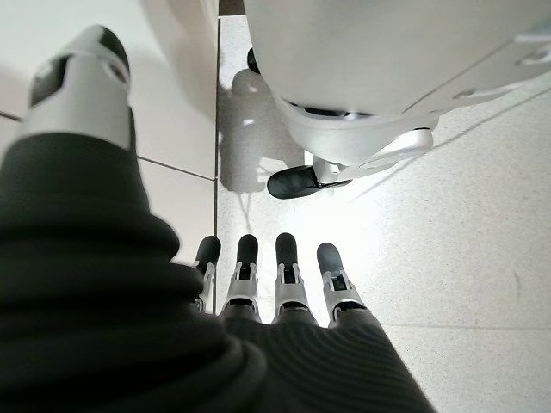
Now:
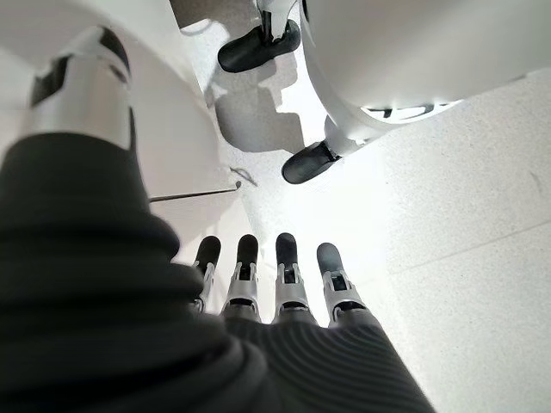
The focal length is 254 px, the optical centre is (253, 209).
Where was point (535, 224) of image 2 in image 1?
[502, 326]
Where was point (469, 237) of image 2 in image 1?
[428, 314]
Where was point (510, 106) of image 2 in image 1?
[516, 199]
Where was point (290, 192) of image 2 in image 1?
[268, 203]
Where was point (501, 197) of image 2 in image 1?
[475, 285]
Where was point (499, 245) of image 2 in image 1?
[457, 333]
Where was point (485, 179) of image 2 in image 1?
[464, 261]
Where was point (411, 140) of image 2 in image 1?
[404, 197]
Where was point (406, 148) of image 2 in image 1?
[396, 202]
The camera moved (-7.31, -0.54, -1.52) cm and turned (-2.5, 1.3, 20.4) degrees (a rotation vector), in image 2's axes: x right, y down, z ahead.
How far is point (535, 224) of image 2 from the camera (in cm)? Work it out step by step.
Same point in image 1: (502, 326)
Lens distortion: too large to triangulate
Estimated depth ≈ 54.9 cm
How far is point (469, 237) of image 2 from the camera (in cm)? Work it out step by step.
Same point in image 1: (428, 314)
Lens distortion: small
Corrected for the turn = (428, 314) rotated by (2.5, -1.3, -20.4) degrees = (441, 236)
Shift in x = 441 - 469 = -28 px
Pixels from centre = 441 - 253 = 188 px
Depth = (focal length × move right - pixels from centre × move ahead) / shift = (254 × (-7.31) - 188 × (-1.52)) / (-28) = (-1856.74 - (-285.76)) / (-28) = -1570.98 / (-28) = 56.1 cm
